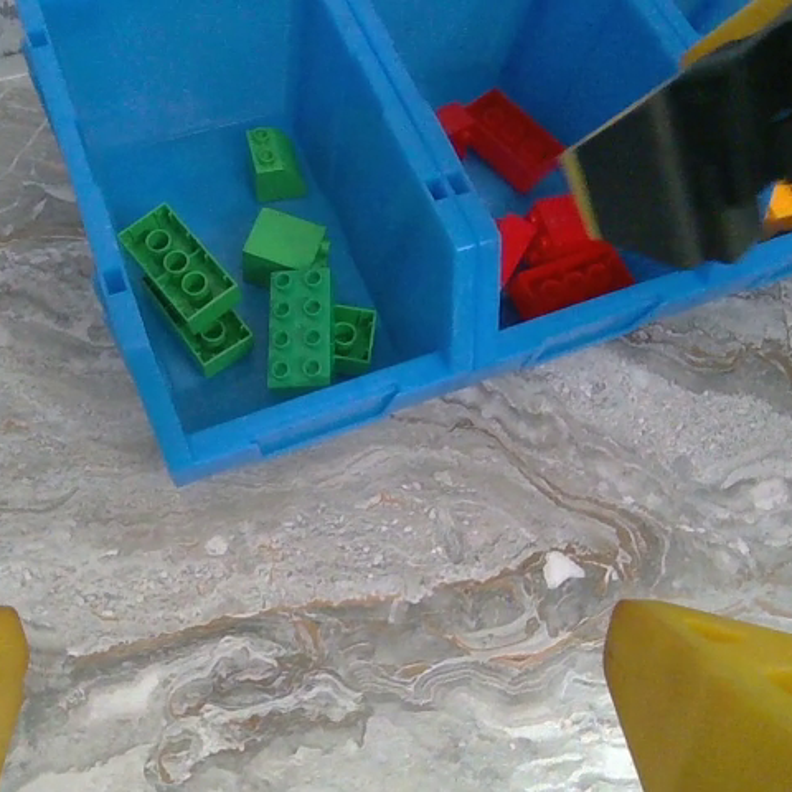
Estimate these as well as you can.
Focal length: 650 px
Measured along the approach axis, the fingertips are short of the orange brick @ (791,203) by 34 centimeters.
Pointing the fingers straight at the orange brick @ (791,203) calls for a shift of 29 centimeters to the right and 1 centimeter up.
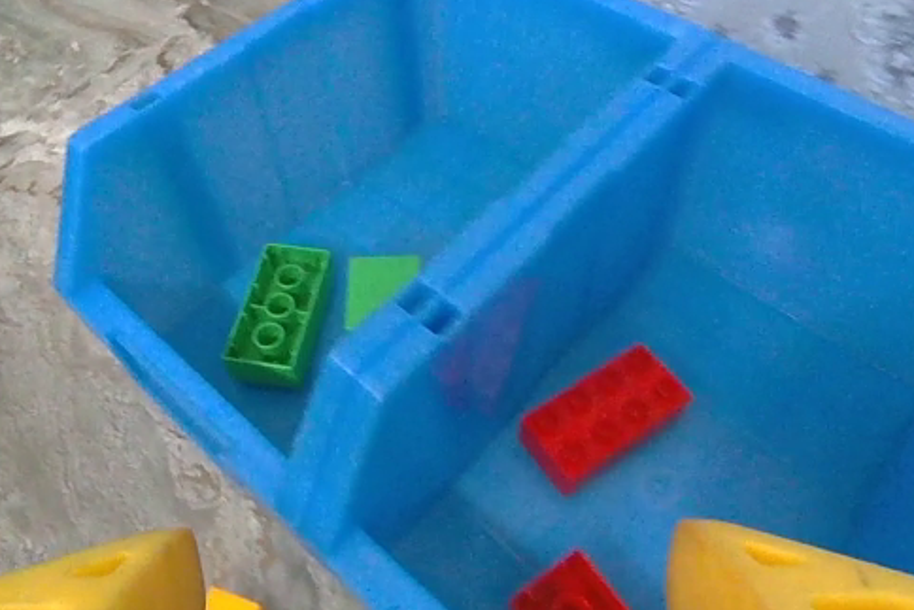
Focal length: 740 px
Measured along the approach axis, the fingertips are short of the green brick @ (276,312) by 23 centimeters.
